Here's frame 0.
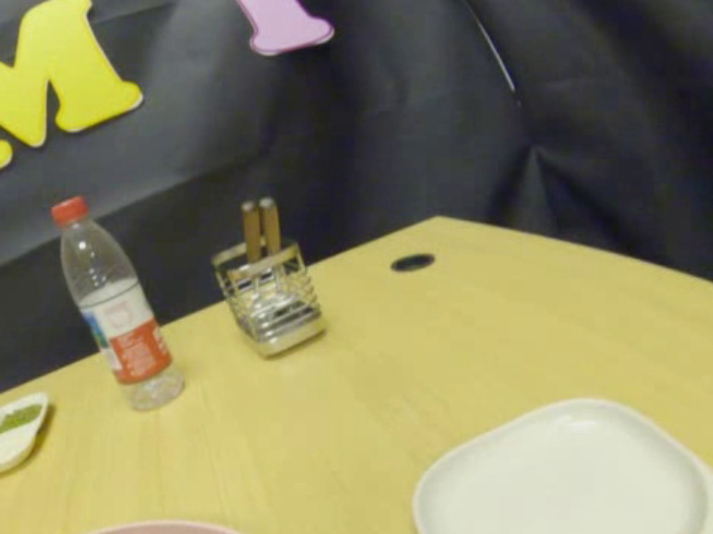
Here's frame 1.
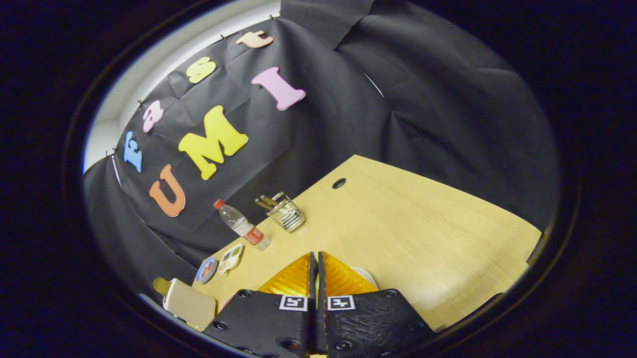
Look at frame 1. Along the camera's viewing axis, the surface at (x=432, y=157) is 68.6cm out.
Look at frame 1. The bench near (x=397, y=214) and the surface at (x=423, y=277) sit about 16.8cm from each other.
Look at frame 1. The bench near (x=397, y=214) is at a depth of 29.5cm.
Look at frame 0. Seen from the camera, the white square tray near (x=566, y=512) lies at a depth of 19.0cm.
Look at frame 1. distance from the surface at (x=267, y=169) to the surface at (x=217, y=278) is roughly 66.2cm
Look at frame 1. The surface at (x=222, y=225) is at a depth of 76.8cm.
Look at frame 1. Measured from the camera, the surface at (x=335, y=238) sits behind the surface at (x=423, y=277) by 19.5cm.
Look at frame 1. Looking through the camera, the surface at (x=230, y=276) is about 40.5cm away.
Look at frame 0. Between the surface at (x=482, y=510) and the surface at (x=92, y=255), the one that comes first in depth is the surface at (x=482, y=510).
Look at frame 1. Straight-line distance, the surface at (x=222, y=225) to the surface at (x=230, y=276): 45.3cm.
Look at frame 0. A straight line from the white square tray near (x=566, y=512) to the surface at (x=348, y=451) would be 15.5cm long.
